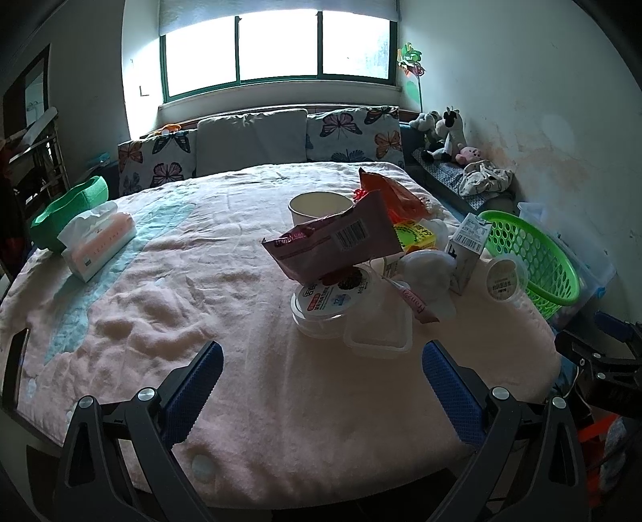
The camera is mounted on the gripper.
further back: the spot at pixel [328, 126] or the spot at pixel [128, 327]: the spot at pixel [328, 126]
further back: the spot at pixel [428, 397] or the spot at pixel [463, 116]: the spot at pixel [463, 116]
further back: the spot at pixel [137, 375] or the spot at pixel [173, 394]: the spot at pixel [137, 375]
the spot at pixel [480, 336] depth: 224 mm
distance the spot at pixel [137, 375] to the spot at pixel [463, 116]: 1732 mm
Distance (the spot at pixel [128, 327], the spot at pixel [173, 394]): 238 mm
